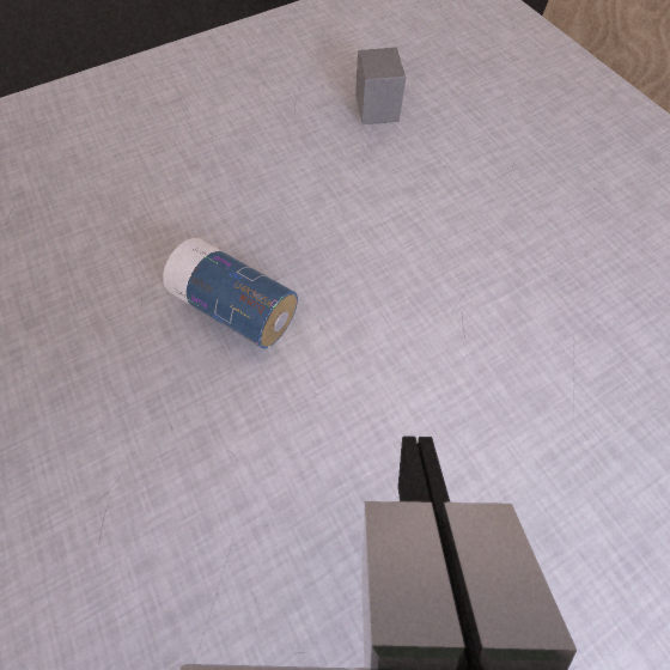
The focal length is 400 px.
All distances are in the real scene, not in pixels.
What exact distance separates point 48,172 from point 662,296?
0.38m

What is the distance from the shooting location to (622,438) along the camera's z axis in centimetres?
19.5

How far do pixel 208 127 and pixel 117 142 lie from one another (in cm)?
6.2

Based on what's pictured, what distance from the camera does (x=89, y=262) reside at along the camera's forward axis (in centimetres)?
23.7

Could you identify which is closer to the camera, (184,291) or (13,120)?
(184,291)

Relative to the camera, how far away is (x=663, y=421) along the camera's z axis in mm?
199

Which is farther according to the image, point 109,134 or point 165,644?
point 109,134

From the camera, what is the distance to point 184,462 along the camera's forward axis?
0.19m

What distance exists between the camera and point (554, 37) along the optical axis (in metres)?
0.32

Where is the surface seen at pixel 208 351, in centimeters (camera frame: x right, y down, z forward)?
(-6.7, 0.9, 21.4)

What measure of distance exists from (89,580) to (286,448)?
0.322 ft

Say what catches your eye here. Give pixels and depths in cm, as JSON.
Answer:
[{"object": "block", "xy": [379, 85], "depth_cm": 25.7}, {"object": "battery", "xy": [230, 292], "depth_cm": 19.2}]

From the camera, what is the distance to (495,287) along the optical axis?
230 millimetres

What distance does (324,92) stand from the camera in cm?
29.6

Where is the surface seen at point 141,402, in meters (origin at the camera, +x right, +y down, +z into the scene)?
(-0.097, 0.034, 0.203)

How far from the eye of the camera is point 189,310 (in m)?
0.22

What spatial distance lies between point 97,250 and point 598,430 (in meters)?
0.29
